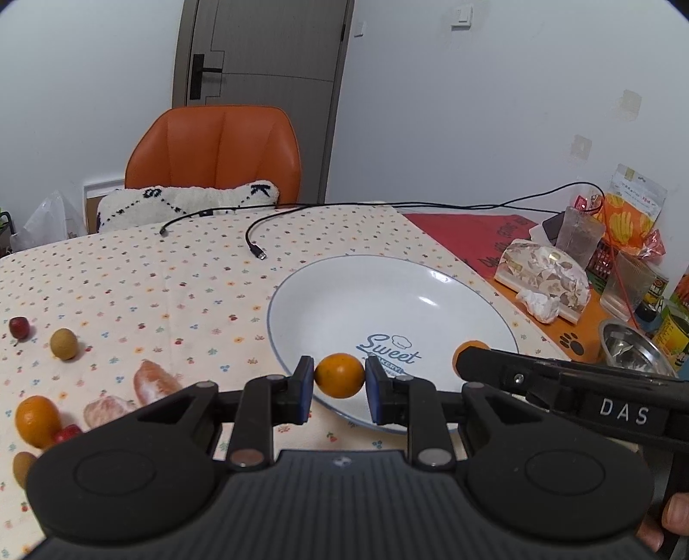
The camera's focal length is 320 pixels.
<question>From the camera, how far is the point at x=356, y=409?</question>
<answer>Roughly 19.6cm from the viewpoint.</answer>
<question>I need the actual distance from the point at x=162, y=136 to the point at x=379, y=152, not the on-screen one.</question>
<answer>Best guess: 93.5cm.</answer>
<question>What distance separates the point at x=589, y=106 from the point at x=477, y=258?</question>
<answer>Roughly 58.0cm.</answer>
